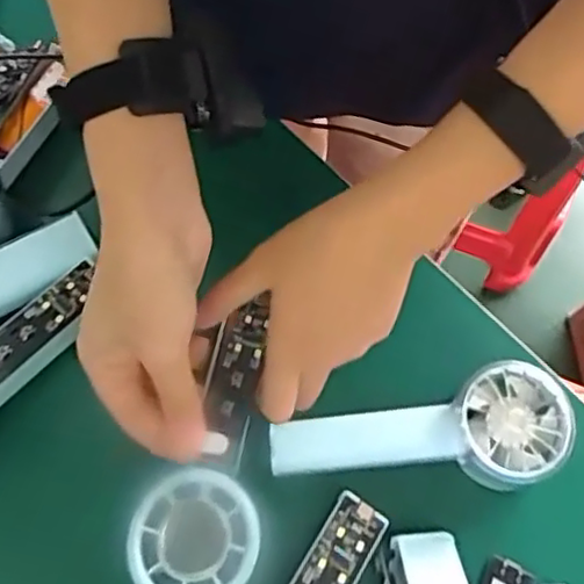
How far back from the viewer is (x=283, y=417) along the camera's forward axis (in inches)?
15.40

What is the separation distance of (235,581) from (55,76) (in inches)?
12.17

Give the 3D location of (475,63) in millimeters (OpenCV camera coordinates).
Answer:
(108, -134, 393)

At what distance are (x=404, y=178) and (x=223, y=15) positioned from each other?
126mm

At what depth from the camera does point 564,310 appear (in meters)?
1.181

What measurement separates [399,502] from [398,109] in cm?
21.9

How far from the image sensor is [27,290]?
40.5 centimetres

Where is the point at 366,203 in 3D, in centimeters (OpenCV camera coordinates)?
(3.5, -4.3, 32.7)

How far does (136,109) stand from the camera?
310 mm

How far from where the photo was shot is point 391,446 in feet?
1.250

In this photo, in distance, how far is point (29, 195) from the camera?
446 millimetres

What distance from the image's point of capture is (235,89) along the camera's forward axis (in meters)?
0.351

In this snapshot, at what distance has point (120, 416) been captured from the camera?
368mm

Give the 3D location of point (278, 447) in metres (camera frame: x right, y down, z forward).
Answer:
(-0.006, 0.076, 0.384)

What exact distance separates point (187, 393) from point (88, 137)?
0.128 m

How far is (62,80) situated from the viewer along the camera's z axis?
444mm
